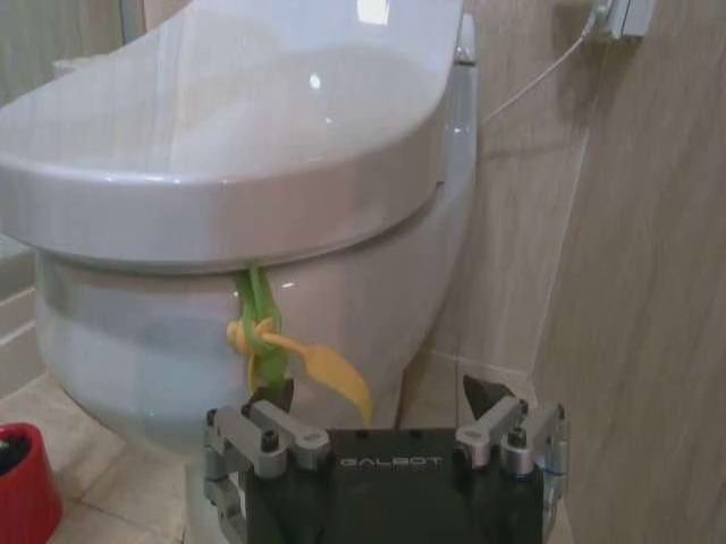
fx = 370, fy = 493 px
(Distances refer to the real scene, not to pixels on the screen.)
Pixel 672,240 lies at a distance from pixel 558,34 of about 40.7 centimeters.
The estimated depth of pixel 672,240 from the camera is 49.9 centimeters.
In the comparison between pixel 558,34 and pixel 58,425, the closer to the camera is pixel 58,425.
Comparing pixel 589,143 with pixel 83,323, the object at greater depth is pixel 589,143.
